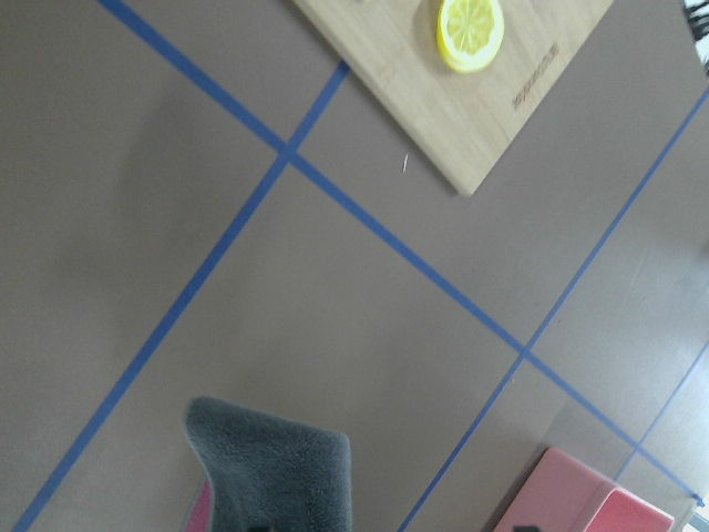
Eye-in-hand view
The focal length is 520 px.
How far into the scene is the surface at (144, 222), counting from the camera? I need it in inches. It's roughly 14.6 inches from the lens.
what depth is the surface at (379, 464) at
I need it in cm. That's 57.1 centimeters.
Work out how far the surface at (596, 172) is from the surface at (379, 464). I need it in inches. 16.2 inches or so.
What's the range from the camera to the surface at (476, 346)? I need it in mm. The depth is 585 millimeters.
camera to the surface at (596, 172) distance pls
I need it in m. Roughly 0.587 meters from the viewpoint.
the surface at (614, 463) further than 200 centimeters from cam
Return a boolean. False
